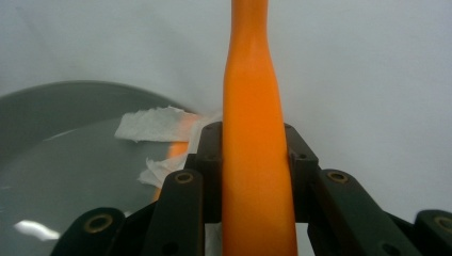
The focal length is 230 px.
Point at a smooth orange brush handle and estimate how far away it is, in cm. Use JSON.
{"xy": [258, 217], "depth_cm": 7.0}
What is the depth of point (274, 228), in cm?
6.8
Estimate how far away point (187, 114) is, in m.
0.167
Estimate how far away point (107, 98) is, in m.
0.176
